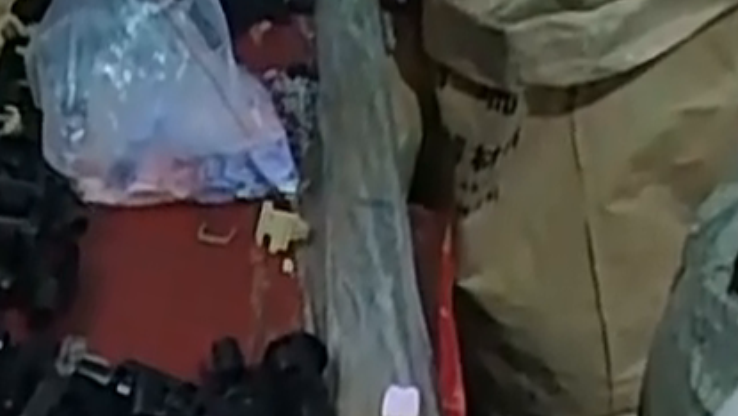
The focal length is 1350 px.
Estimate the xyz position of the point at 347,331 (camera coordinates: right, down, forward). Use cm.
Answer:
(-0.9, 5.4, 58.9)

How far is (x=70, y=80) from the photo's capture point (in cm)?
67.9

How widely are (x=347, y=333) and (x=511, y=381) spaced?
0.897 meters

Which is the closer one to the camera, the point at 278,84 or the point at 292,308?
the point at 292,308

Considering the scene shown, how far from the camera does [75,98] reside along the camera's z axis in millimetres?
675

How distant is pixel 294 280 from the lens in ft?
2.099

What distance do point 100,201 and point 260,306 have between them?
4.74 inches

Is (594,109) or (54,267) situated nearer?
(54,267)

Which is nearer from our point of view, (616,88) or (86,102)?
(86,102)

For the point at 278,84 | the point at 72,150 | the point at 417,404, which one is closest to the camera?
the point at 417,404

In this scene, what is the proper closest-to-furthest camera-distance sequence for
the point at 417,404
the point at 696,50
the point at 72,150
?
the point at 417,404
the point at 72,150
the point at 696,50

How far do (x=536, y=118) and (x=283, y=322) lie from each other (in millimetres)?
761

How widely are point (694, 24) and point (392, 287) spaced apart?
0.735 m

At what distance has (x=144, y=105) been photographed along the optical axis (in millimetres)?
670

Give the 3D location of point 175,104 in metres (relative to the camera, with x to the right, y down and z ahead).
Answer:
(-0.097, -0.052, 0.670)

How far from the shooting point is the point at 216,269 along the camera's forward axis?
0.650 metres

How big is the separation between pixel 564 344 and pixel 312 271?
84.9 cm

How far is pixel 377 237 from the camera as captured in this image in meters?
0.641

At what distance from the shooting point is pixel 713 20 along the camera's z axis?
126.4cm

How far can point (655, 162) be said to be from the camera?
1.355m

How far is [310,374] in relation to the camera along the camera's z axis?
54.8 centimetres

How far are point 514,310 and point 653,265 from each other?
14.6 cm

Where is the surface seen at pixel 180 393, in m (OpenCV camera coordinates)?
(-0.073, 0.072, 0.522)
